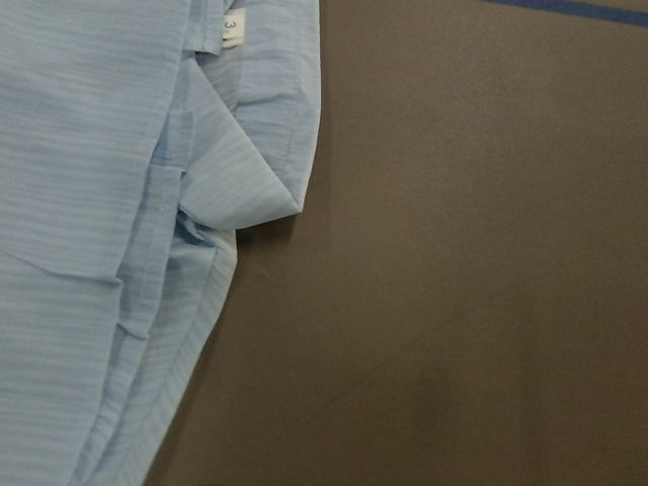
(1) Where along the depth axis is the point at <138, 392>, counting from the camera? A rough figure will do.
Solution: Approx. 20 cm
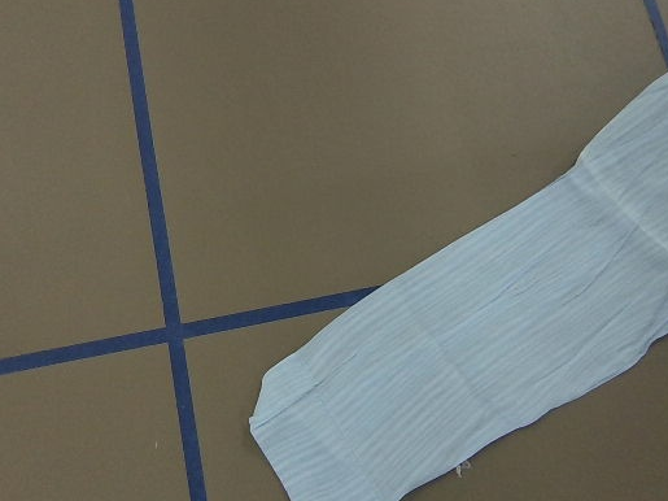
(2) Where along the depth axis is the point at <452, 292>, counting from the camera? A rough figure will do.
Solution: Approx. 41 cm
